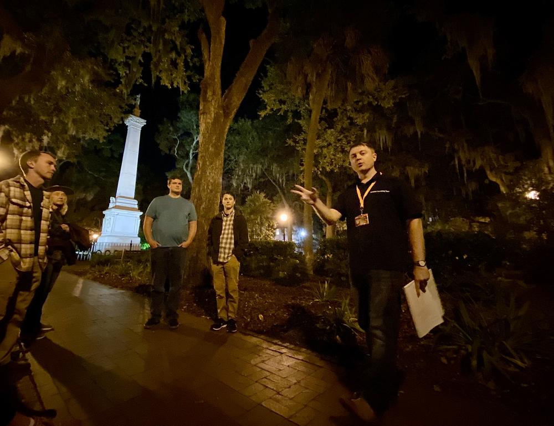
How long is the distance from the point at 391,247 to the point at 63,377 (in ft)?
9.91

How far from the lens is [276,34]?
7633mm

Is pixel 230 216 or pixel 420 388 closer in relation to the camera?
pixel 420 388

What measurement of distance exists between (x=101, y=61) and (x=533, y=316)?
14241 millimetres

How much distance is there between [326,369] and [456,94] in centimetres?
1500

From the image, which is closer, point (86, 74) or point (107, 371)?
point (107, 371)

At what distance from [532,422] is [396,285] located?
4.37 ft

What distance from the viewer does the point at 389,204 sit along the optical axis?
2229 millimetres

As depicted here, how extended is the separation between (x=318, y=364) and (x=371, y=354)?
2.88ft

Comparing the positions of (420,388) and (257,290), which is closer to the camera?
(420,388)

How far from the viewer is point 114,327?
380cm

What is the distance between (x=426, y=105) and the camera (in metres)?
13.0

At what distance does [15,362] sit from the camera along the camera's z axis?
2584mm

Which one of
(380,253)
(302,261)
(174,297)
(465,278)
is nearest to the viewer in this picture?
(380,253)

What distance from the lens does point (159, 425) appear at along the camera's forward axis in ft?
6.06

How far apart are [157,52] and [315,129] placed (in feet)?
18.8

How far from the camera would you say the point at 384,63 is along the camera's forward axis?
28.0ft

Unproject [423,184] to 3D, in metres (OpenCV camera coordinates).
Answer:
(9.89, -1.93, 18.64)

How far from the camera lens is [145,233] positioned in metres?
3.84

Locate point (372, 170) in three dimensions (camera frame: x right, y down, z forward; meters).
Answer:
(0.85, -0.39, 2.48)

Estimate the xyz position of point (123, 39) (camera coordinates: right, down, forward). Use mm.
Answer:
(-5301, -6029, 9555)

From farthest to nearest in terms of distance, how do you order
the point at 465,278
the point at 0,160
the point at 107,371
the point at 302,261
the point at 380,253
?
1. the point at 0,160
2. the point at 302,261
3. the point at 465,278
4. the point at 107,371
5. the point at 380,253

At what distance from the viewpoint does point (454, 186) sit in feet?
61.3
